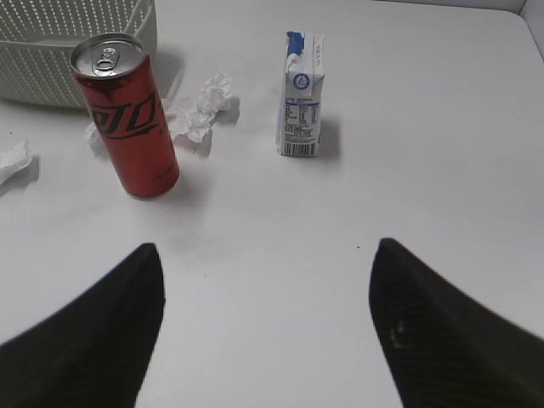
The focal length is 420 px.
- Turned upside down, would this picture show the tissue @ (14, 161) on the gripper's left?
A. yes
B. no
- B
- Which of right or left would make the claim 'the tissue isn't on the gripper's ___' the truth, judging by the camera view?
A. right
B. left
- A
